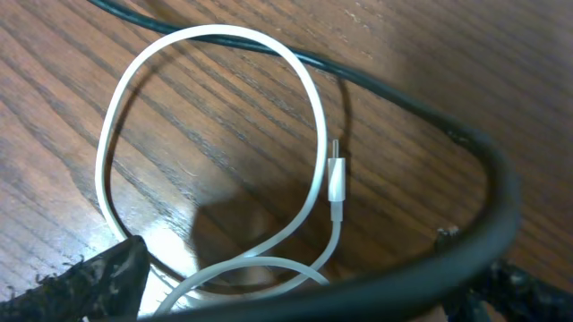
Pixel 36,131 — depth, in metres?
~0.125m
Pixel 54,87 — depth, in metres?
~0.126m
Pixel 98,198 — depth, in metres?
~0.121m
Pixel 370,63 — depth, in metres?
~0.125m
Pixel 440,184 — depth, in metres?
~0.120m
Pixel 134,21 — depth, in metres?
~0.128m
